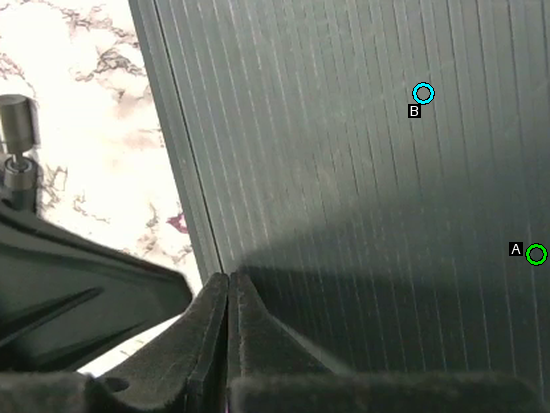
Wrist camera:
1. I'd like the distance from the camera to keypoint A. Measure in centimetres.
9.4 cm
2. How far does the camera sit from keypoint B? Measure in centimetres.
9.7 cm
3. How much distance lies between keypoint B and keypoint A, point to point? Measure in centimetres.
3.5 cm
